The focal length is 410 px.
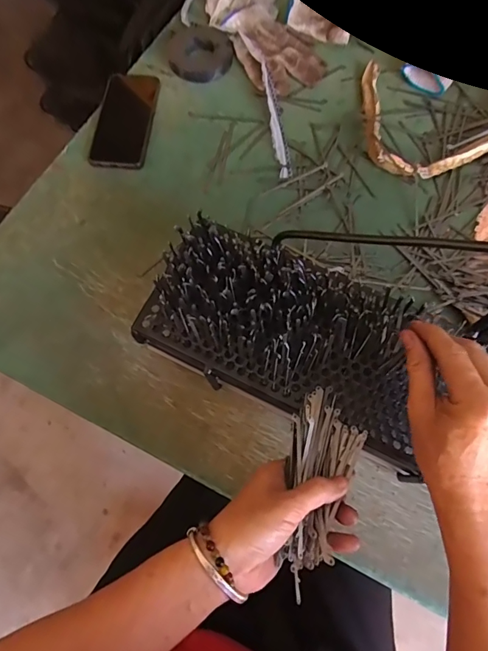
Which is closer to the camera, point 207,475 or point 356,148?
point 207,475

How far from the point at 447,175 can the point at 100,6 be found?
46.99 inches

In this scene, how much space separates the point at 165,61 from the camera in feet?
2.174

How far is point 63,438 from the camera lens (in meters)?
1.085

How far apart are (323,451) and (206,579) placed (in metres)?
0.131

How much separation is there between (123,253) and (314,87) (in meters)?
0.384

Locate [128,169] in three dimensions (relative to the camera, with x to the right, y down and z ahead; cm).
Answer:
(-15.8, -21.5, 58.4)

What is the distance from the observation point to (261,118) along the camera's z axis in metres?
0.606

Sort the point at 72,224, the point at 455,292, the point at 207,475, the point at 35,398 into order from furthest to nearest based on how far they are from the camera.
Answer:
the point at 35,398 > the point at 72,224 > the point at 455,292 > the point at 207,475

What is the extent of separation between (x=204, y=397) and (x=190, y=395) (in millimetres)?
16

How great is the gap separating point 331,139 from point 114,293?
0.370 meters

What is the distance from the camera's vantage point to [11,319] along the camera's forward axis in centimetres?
50.4

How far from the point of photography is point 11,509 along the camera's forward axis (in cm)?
103.4

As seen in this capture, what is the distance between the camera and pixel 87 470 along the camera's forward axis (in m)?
1.051

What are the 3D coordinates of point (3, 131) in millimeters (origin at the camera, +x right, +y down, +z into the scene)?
(-788, -638, 1419)

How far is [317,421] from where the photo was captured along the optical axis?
1.166ft

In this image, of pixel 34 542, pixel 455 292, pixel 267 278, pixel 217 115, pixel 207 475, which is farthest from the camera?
pixel 34 542

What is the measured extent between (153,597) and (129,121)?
0.580 meters

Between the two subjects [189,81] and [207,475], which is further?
[189,81]

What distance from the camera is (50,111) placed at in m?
1.391

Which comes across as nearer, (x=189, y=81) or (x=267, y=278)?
(x=267, y=278)

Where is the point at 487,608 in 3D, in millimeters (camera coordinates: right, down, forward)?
(152, 176, 246)

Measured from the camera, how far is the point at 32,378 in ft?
1.585
